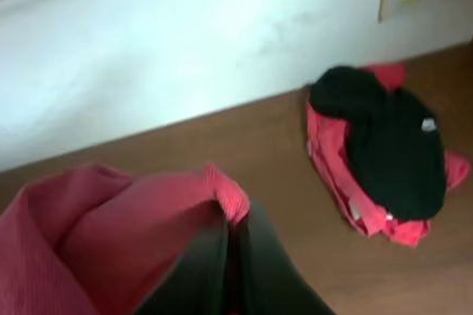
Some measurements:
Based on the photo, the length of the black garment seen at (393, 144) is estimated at 33.0 cm.
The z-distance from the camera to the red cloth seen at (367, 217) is 56.2 cm.
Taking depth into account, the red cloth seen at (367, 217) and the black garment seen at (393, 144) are 13.3 cm apart.
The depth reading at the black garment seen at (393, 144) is 59.5 cm.
